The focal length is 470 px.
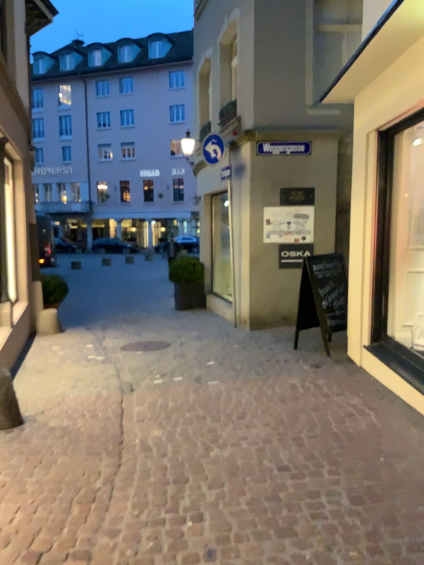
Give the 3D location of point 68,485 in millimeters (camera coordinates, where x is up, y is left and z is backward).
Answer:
(-1226, 835, -2773)

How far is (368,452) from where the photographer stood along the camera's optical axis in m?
3.09

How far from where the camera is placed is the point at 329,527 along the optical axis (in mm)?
2277

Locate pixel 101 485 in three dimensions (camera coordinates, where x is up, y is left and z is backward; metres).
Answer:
(-1.23, 0.64, -2.78)

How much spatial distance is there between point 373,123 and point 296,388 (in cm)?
265

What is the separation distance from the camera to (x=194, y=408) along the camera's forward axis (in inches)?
162

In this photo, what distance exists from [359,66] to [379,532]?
3.77m

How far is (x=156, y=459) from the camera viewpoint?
3.13 m

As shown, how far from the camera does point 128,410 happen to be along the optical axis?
161 inches

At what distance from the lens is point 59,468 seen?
299 centimetres

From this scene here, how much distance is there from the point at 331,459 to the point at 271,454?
381 millimetres

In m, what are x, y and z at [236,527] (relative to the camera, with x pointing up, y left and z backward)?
(-1.23, -0.12, -2.31)

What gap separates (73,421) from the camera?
12.5 ft

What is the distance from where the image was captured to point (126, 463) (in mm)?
3078

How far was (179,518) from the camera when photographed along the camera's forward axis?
241 centimetres
